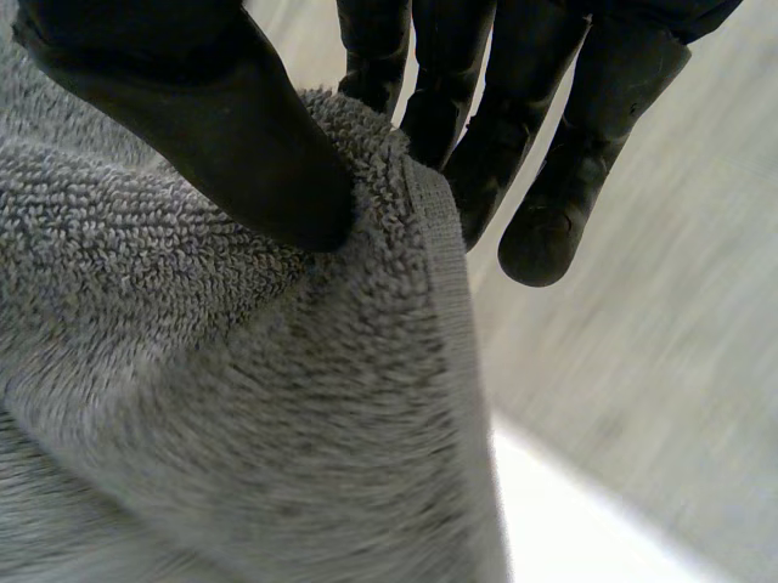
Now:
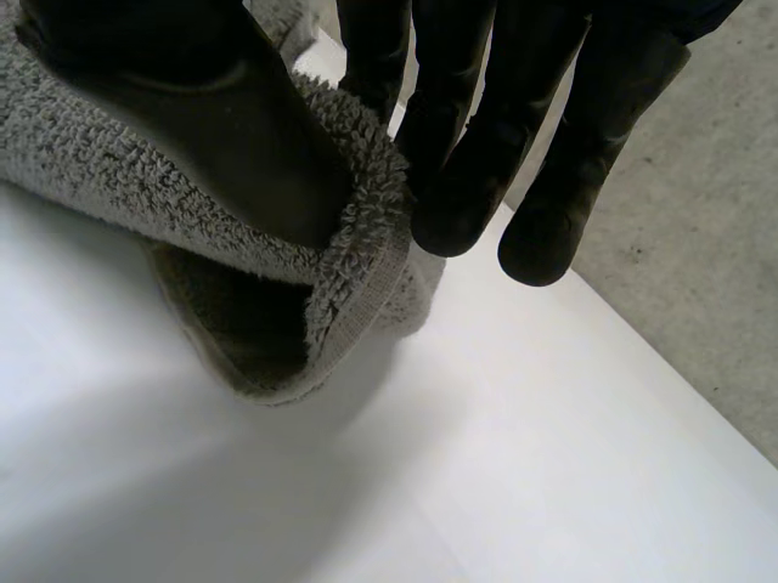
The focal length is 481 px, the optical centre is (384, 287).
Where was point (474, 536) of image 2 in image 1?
out of view
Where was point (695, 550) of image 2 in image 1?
out of view
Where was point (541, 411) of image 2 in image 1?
out of view
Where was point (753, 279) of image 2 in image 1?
[764, 448]
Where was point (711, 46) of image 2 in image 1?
[620, 188]
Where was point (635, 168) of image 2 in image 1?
[579, 328]
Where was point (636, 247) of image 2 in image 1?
[609, 422]
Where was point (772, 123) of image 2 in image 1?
[715, 261]
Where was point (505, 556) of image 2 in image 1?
out of view
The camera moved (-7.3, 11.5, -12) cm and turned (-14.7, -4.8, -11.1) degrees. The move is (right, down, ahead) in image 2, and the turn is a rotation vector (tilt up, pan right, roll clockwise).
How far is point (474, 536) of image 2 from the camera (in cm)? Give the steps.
Match in image 1: out of view, so can't triangulate
Estimated depth: about 21.8 cm
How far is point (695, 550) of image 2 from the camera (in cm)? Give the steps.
Match in image 1: out of view, so can't triangulate
Estimated depth: about 31.9 cm
